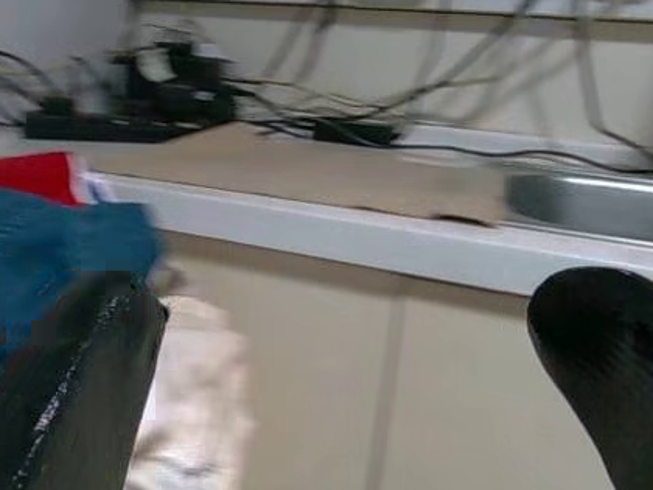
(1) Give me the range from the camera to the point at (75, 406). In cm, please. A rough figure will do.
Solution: 7
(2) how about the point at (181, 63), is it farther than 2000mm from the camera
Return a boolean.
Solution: false
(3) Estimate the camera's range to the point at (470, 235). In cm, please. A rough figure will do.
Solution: 48
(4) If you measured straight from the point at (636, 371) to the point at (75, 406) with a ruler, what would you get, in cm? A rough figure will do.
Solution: 7
